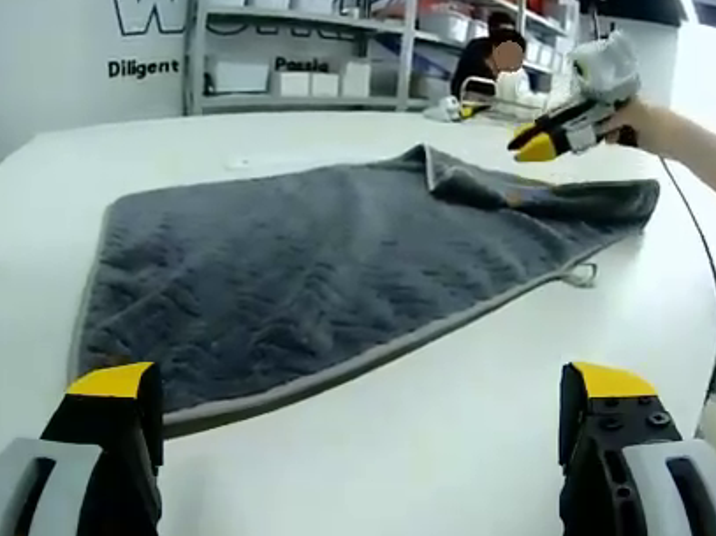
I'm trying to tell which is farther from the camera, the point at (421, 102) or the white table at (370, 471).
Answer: The point at (421, 102)
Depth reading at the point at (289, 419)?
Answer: 16.3 cm
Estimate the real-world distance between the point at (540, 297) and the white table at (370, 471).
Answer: 19.3 cm
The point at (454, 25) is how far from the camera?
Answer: 264.1 cm
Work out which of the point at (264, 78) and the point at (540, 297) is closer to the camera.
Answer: The point at (540, 297)
